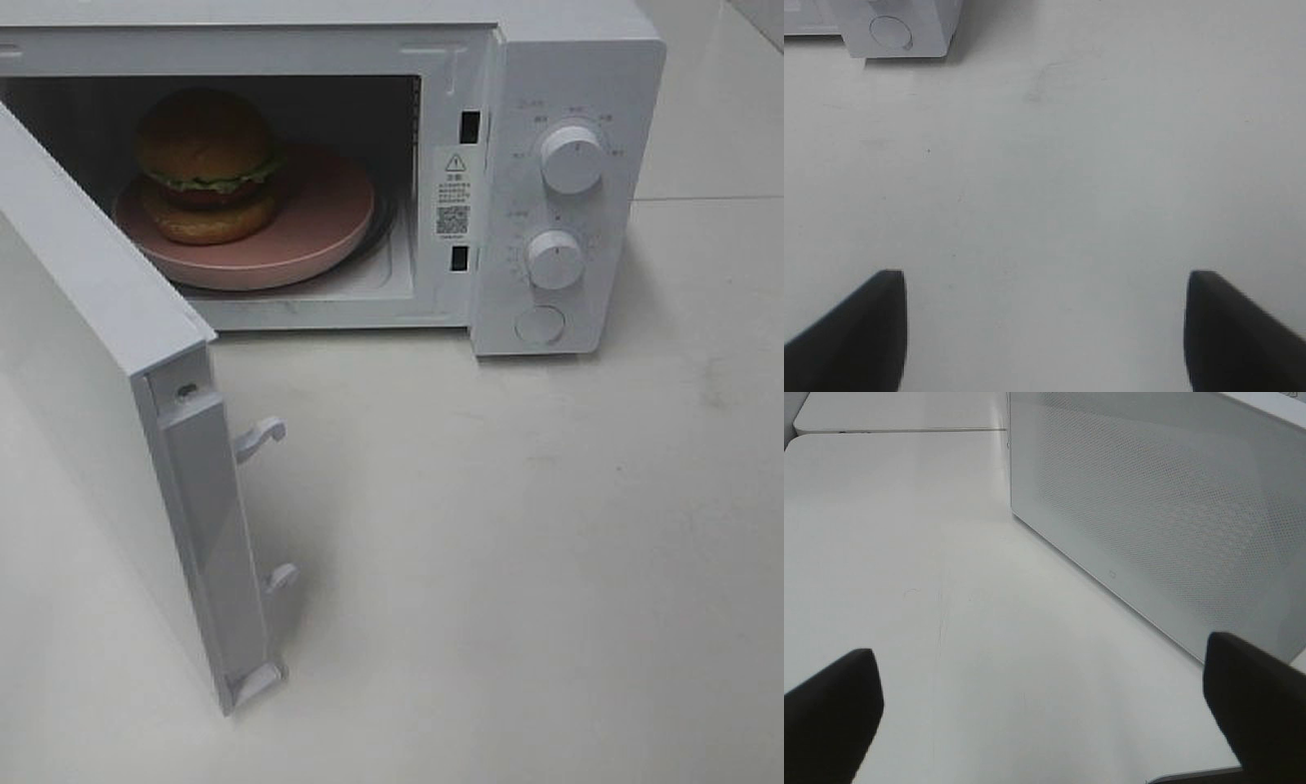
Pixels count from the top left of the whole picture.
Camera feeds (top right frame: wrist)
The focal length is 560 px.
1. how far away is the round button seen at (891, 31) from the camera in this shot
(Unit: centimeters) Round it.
I'd say 50 centimeters.
